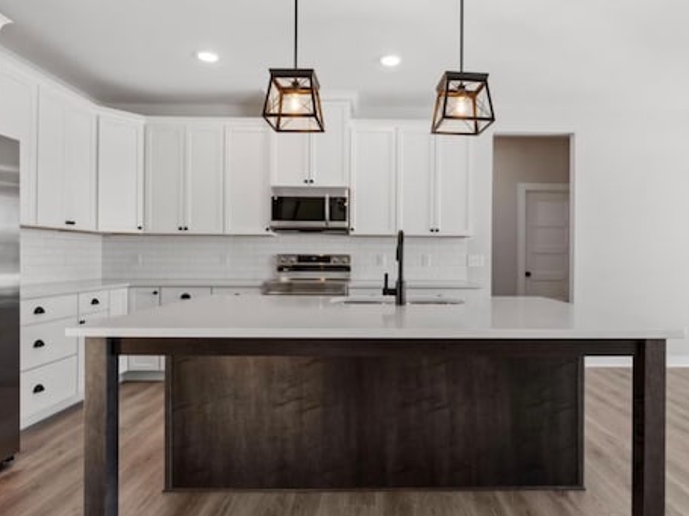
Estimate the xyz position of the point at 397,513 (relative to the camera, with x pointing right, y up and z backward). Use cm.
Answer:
(22, -107, -231)

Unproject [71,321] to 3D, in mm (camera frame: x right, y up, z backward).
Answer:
(-1883, -442, -3996)

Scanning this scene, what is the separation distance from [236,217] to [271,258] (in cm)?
55

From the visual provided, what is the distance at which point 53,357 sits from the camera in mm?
3769

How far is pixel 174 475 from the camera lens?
2574mm

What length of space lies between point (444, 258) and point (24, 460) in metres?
3.65

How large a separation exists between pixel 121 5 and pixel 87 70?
1.44m

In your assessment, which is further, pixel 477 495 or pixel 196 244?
pixel 196 244

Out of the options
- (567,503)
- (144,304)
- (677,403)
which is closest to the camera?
(567,503)

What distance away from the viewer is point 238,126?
505 centimetres

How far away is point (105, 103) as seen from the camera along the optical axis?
18.0 ft

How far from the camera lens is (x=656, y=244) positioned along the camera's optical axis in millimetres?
5395

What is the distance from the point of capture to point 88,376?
1.83m

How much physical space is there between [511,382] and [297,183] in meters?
2.98

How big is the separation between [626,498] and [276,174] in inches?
142

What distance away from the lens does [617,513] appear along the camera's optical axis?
227cm

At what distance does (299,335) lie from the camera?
174 cm

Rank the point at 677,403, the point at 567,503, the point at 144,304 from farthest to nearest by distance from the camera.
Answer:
the point at 144,304, the point at 677,403, the point at 567,503

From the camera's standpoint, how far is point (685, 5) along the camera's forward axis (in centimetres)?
316

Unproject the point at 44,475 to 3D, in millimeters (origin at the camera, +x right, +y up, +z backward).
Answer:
(-1466, -1071, -2833)

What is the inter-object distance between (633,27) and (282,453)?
10.9ft

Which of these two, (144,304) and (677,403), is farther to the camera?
(144,304)

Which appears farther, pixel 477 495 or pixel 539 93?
pixel 539 93
